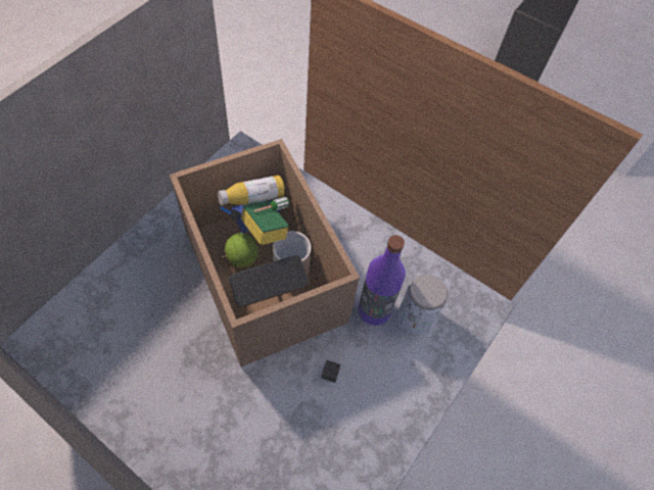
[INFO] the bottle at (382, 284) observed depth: 1119 mm.
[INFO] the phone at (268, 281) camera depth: 1192 mm.
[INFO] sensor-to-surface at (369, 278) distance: 1136 mm.
